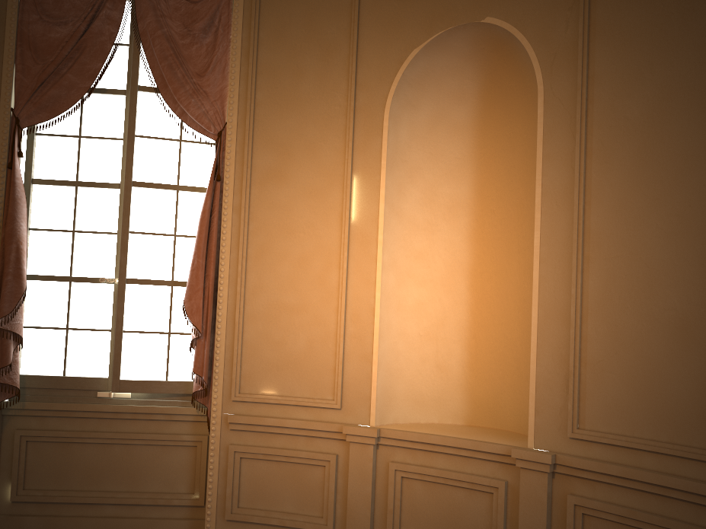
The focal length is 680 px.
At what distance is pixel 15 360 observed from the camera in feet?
13.6

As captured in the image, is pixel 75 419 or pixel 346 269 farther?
pixel 75 419

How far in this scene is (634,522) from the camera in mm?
2839

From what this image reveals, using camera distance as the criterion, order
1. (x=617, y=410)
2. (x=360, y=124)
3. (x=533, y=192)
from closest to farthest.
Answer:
(x=617, y=410)
(x=533, y=192)
(x=360, y=124)

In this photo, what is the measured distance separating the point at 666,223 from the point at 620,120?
549 mm

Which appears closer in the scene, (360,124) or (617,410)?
(617,410)

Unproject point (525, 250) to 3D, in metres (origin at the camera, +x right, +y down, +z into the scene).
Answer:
(0.98, -0.08, 3.82)

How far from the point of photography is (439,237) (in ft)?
13.5

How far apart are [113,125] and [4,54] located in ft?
2.37

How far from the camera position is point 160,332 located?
434 centimetres

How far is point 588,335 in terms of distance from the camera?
3.12m

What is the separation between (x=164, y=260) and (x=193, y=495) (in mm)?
1516

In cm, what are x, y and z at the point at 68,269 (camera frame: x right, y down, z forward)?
(-184, 3, 443)

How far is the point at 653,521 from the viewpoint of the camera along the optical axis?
2.76m

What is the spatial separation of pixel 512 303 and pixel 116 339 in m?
2.44

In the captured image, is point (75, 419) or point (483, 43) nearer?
point (483, 43)

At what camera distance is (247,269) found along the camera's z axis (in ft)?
13.7

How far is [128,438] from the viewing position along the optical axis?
14.1 ft

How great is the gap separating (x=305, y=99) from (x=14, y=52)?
181cm

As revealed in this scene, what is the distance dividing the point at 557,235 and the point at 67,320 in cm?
308

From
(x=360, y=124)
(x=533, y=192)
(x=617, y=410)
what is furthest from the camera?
(x=360, y=124)

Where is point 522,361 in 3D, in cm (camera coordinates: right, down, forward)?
(95, 54, 376)

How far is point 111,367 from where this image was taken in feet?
14.3
